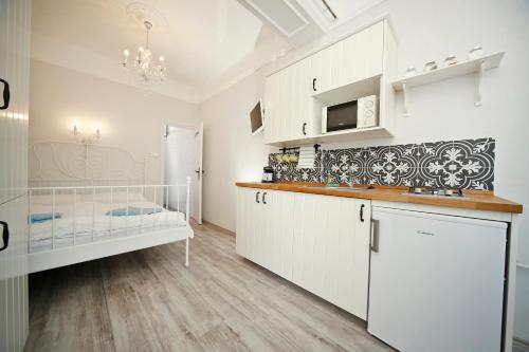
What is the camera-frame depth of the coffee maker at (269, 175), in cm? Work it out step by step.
Opposite edges: (268, 165), (268, 182)
Real size parallel to the image plane ≈ 22.8 cm
Size in pixels = 182 − 165 = 17 px
Focal length ≈ 180 px
Depth = focal length × real size / size in pixels = 180 × 22.8 / 17 = 241.4 cm
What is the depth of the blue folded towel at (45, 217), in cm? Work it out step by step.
Opposite edges: (28, 219), (62, 216)
Real size parallel to the image plane ≈ 28.9 cm
Size in pixels = √((62 − 28)² + (219 − 216)²) = 34 px
Depth = focal length × real size / size in pixels = 180 × 28.9 / 34 = 153.0 cm
